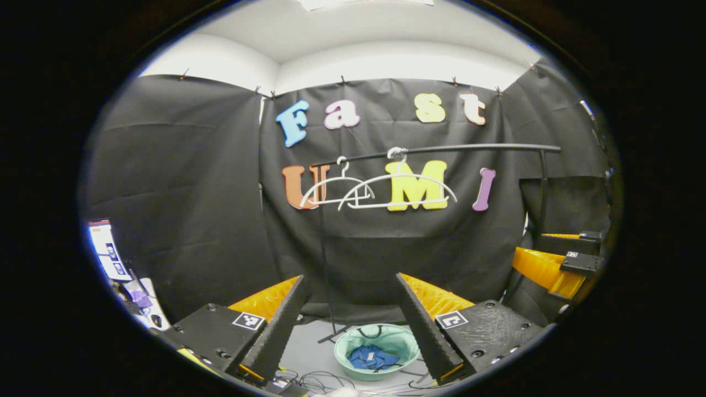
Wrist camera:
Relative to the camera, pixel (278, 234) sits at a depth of 1002 mm.
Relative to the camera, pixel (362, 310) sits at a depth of 960 mm.
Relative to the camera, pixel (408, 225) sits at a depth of 865 mm.
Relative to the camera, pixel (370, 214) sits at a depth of 889 mm.
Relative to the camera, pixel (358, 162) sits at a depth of 910 mm.
